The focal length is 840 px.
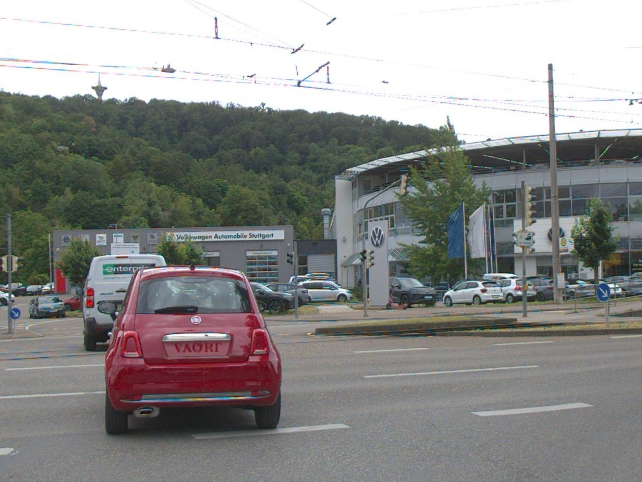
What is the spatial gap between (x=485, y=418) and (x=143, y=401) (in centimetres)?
354

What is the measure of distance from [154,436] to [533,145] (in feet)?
236

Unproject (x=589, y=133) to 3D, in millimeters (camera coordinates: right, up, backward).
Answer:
(22398, 8555, -69619)

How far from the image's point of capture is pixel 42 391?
10751 millimetres

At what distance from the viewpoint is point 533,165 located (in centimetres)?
7409

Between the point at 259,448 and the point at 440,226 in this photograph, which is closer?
the point at 259,448

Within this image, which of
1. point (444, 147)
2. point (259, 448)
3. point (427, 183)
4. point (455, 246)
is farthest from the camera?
point (427, 183)

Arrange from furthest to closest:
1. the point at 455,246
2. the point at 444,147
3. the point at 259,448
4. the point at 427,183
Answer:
the point at 427,183, the point at 444,147, the point at 455,246, the point at 259,448

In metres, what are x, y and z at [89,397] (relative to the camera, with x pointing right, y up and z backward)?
(-2.78, -1.79, -10.18)

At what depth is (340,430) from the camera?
7.93 meters

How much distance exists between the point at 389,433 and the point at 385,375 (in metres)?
4.08

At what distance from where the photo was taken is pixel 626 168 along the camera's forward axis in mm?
70710

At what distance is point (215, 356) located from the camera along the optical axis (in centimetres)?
727

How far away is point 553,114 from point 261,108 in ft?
99.8

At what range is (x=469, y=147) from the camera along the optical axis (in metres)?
74.8

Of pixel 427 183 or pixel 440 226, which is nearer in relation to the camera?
pixel 440 226

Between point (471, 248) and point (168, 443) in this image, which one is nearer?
point (168, 443)

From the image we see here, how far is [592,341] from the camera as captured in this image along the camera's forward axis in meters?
17.0

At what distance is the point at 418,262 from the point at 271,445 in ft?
199

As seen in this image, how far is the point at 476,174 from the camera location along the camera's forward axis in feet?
252

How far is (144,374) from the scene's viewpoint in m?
7.07

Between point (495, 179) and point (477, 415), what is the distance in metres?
67.8

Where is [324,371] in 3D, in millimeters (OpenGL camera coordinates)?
(49, -1859, -12627)
